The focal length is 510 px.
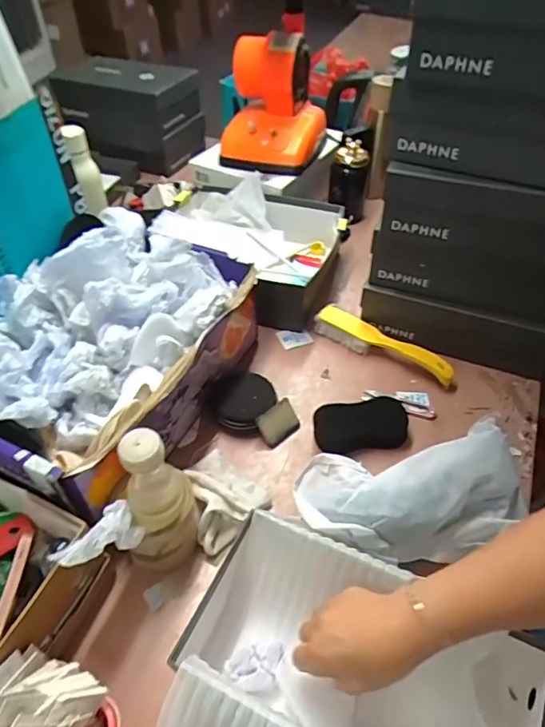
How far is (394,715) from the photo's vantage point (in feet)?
1.466

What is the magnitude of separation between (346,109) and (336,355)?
582 millimetres

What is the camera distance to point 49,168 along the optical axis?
0.701m

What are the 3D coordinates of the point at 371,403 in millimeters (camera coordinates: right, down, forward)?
(136, 56, 708)

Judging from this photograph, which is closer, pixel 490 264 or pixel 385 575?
pixel 385 575

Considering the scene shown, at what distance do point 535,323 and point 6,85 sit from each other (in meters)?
0.746

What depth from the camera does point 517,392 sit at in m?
0.752

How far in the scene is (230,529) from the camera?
0.595m

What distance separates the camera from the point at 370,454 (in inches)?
26.65

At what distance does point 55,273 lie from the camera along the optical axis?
0.614m

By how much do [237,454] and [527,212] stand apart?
0.465 metres

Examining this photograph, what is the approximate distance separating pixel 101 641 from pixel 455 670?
0.347 m

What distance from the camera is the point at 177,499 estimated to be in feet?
1.753

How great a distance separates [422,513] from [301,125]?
0.781 metres

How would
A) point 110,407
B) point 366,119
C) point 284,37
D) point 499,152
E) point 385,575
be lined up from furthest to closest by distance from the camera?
point 366,119 > point 284,37 > point 110,407 > point 499,152 > point 385,575

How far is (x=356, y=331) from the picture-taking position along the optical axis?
79.8cm

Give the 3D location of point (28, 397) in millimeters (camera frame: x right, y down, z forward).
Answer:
(-266, 37, 561)

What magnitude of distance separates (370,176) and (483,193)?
1.510 ft

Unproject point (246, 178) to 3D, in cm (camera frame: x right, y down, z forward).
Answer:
(-4.9, -35.0, 97.3)

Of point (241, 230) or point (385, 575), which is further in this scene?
point (241, 230)

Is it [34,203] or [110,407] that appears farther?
[34,203]

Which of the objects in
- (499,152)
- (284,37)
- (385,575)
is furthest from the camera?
(284,37)

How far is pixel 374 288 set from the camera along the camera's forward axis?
2.560ft
